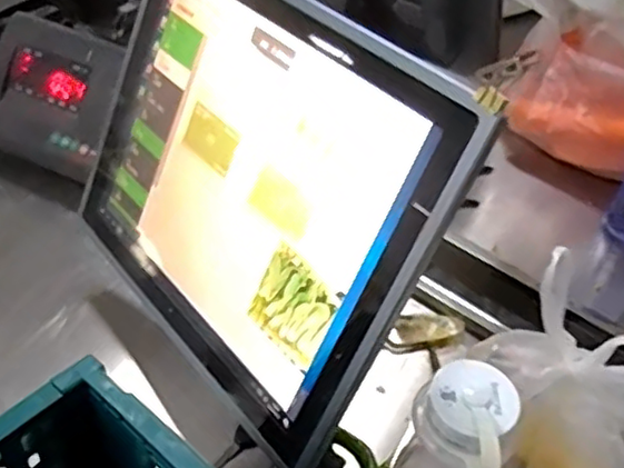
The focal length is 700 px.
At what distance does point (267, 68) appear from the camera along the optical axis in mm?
564

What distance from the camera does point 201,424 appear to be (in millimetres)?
759

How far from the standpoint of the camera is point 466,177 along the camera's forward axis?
1.452 ft

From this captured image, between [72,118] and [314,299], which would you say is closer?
[314,299]

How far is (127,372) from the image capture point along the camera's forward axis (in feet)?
2.56

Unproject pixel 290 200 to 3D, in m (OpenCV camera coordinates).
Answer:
(-0.017, -0.026, 0.553)

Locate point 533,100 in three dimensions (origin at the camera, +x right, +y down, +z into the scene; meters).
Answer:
(0.303, -0.183, 0.966)

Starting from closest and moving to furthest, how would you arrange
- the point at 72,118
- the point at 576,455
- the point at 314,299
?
1. the point at 314,299
2. the point at 576,455
3. the point at 72,118

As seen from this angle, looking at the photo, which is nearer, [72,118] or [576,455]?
[576,455]

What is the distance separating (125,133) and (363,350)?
359mm

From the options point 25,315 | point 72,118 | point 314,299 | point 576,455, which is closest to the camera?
point 314,299

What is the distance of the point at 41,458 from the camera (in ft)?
1.51

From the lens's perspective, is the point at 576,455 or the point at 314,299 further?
the point at 576,455

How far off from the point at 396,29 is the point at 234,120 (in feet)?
1.37

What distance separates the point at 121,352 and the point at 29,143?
319mm

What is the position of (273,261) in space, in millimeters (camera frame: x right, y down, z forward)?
(-32, 22, 559)

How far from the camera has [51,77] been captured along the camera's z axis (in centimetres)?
89.0

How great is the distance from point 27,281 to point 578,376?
592mm

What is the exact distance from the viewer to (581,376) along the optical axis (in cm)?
56.2

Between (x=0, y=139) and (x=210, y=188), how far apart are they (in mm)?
440

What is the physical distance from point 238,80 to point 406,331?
0.35 meters

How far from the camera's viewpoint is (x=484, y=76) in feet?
1.36

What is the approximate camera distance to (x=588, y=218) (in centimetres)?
96.1
